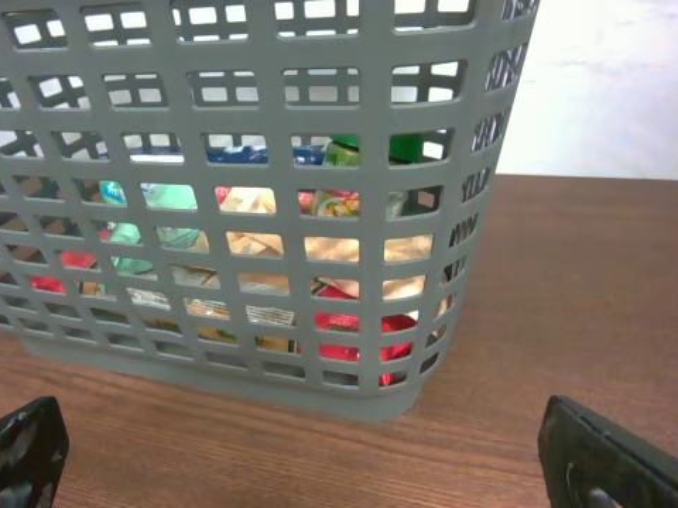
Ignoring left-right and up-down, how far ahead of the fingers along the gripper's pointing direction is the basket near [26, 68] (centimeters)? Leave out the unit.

11.4

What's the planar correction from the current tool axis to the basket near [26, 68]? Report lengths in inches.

left by 4.2 / up by 2.5

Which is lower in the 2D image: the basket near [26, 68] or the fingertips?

the fingertips

